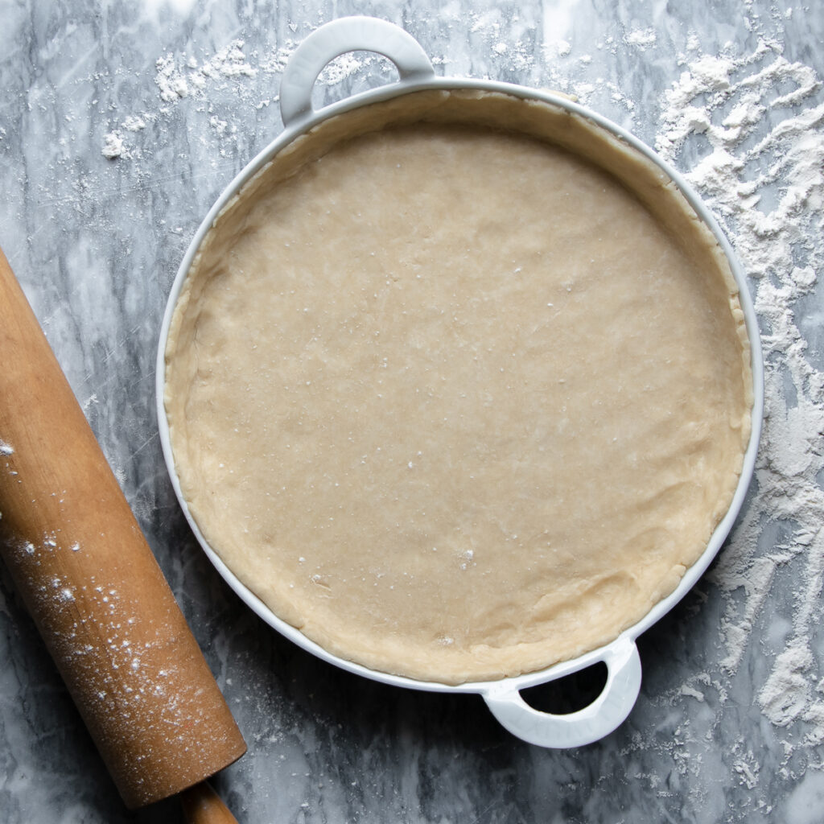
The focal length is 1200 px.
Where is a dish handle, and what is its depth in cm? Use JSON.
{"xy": [580, 719], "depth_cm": 51.6}
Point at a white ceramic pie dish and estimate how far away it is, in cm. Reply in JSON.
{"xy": [621, 645], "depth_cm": 52.9}
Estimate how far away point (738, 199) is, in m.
0.575
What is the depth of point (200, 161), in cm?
57.6
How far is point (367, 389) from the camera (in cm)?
54.4
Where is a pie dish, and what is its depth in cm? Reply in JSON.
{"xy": [459, 384], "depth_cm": 54.4}
